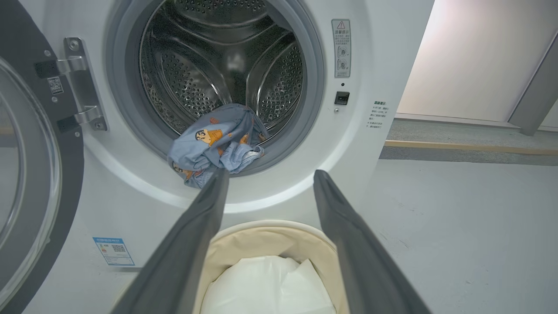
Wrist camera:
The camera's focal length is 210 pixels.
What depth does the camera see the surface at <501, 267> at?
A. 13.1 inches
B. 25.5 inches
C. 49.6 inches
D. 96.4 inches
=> B
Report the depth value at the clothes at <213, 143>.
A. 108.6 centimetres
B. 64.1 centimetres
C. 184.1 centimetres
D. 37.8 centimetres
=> D
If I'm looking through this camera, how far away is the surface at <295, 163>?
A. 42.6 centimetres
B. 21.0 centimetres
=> A
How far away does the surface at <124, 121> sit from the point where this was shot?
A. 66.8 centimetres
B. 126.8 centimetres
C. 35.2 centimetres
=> C
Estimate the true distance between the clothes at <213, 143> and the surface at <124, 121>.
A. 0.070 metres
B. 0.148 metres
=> B
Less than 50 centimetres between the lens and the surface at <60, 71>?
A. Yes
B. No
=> A
